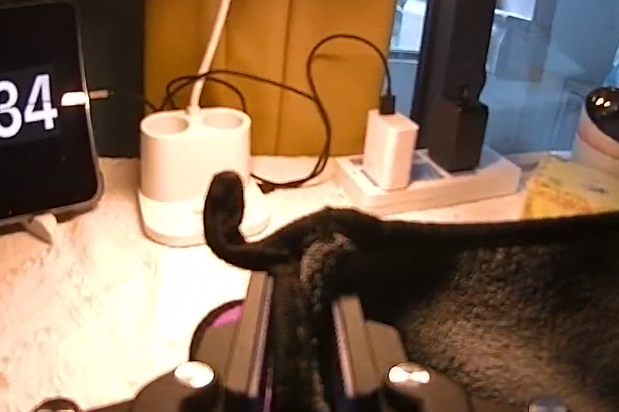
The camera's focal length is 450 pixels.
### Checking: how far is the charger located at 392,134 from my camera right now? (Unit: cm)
Looks like 36.3 centimetres.

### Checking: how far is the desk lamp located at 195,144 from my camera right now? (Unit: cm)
Looks like 34.9 centimetres.

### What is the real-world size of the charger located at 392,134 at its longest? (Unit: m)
0.068 metres end to end.

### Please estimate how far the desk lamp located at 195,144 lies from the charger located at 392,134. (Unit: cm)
Around 15.9 centimetres, point to point.

